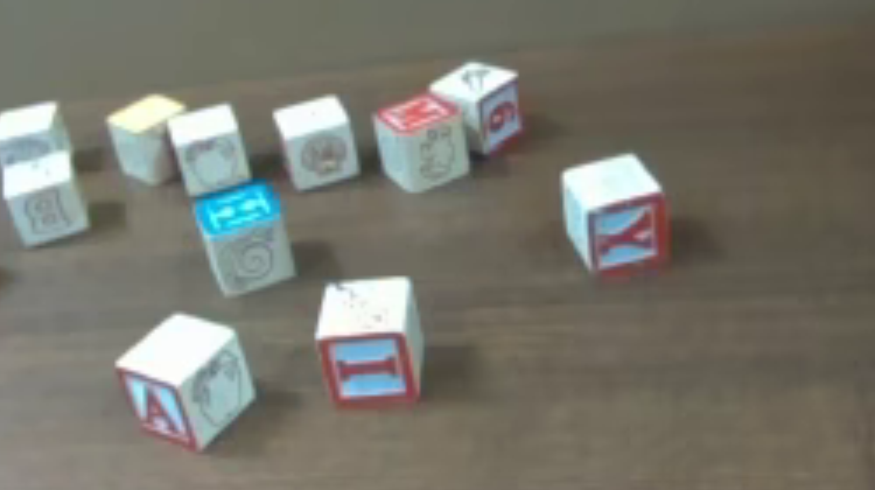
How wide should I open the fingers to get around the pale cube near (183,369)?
4.5 cm
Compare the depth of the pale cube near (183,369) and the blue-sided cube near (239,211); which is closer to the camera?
the pale cube
